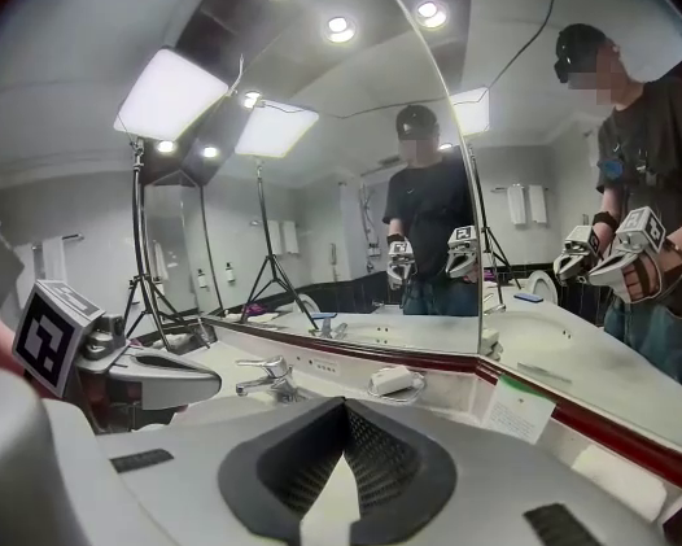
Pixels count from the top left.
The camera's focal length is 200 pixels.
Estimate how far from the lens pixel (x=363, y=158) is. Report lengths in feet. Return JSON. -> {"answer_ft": 6.8}
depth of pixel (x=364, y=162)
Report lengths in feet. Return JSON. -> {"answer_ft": 7.1}
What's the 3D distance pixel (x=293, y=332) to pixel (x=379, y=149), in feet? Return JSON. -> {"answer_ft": 7.0}
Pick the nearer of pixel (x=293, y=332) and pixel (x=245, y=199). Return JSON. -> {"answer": "pixel (x=293, y=332)"}
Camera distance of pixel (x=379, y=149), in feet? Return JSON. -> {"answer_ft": 6.4}
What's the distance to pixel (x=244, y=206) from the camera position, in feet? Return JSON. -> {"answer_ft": 5.9}
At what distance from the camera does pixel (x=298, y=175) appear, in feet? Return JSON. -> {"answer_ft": 7.3}
